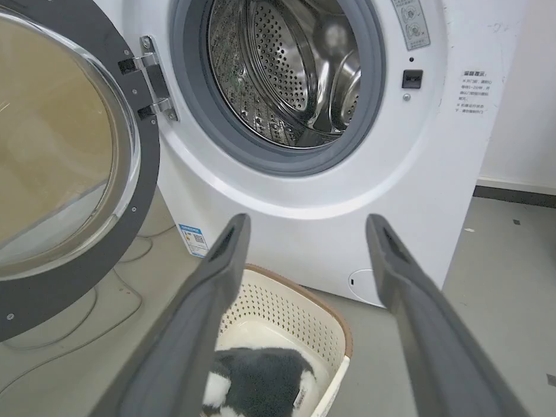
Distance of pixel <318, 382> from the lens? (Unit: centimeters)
44.5
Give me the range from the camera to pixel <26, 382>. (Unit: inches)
24.2
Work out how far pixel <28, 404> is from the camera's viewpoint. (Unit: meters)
0.576
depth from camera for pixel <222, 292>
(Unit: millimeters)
86
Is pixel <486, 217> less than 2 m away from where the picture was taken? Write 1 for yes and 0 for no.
1
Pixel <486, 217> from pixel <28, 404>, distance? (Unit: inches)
46.2
